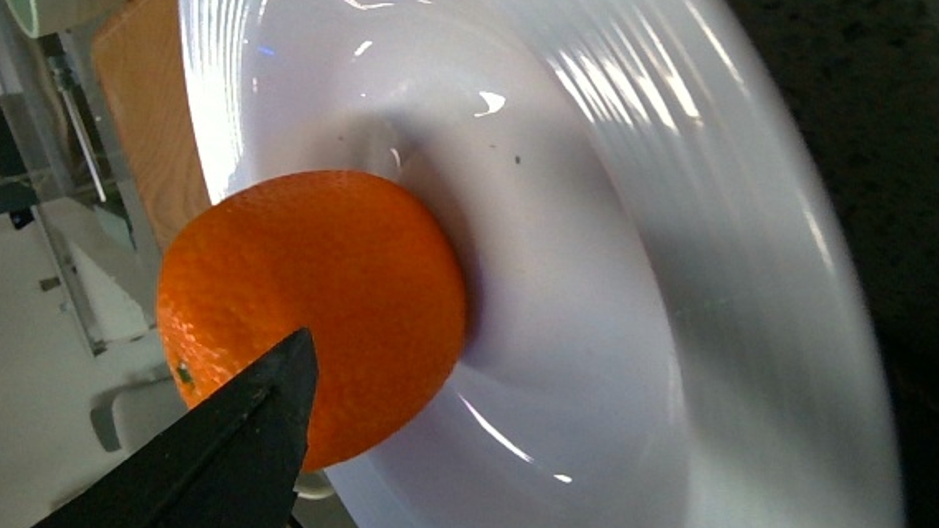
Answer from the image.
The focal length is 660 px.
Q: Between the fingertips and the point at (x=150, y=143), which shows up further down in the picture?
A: The fingertips are further down in the picture.
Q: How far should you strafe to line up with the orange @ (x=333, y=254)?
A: Just about 0.048 metres to the left.
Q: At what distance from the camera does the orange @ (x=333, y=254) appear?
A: About 0.140 metres.
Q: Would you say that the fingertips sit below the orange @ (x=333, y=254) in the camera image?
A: Yes.
